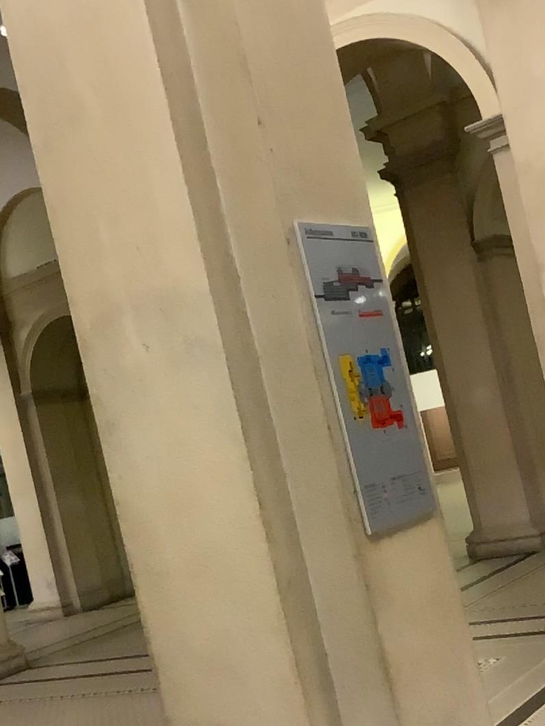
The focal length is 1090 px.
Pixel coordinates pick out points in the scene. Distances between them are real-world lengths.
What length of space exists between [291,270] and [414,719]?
1290 millimetres

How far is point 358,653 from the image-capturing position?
2935 mm

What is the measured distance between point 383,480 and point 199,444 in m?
0.55

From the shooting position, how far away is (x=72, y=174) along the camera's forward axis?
323 cm

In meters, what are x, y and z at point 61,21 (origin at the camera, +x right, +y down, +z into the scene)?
(-0.61, -0.99, 3.21)

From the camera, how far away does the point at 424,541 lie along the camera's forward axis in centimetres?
316

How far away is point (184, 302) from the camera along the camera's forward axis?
3.03m

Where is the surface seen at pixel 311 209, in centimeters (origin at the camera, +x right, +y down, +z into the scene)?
(11, -44, 321)

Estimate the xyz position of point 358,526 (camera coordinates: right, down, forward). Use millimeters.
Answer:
(239, 456, 3025)

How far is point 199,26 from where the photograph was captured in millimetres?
3101

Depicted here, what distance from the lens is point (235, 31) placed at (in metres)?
3.13

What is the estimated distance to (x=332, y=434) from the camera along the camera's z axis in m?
3.03

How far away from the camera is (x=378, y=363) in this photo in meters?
3.24

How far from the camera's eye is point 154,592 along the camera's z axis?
10.4 feet
